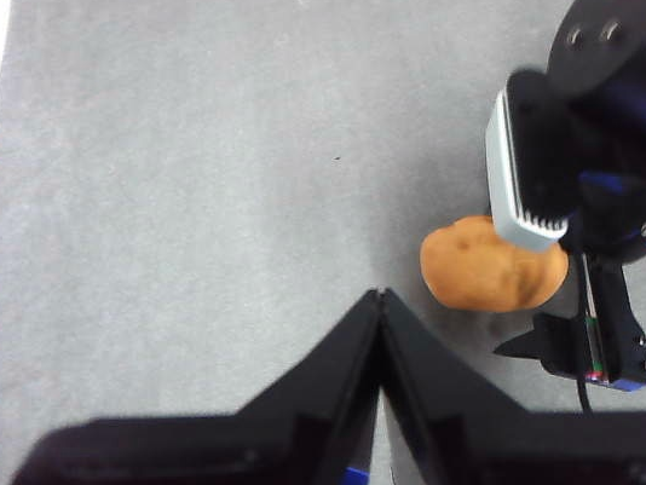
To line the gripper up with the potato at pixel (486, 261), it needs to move 7 cm to the right.
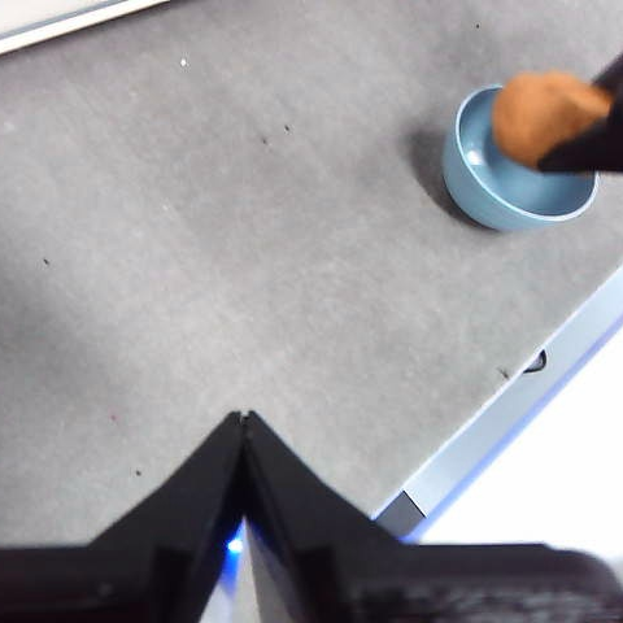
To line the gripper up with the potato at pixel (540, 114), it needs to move 17 cm to the right.
